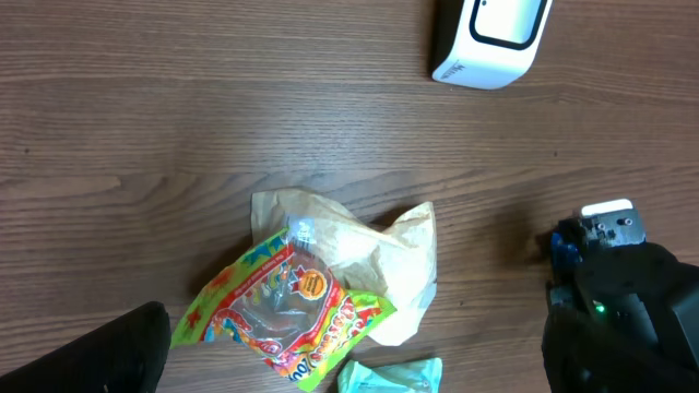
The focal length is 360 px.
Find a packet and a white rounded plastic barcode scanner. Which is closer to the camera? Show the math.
Packet: at (275, 304), depth ≈ 29.1 cm
White rounded plastic barcode scanner: at (488, 31), depth ≈ 32.7 cm
Depths: 29.1 < 32.7
Answer: packet
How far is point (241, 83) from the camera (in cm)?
34.2
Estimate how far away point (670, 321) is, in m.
0.206
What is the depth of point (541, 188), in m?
0.429
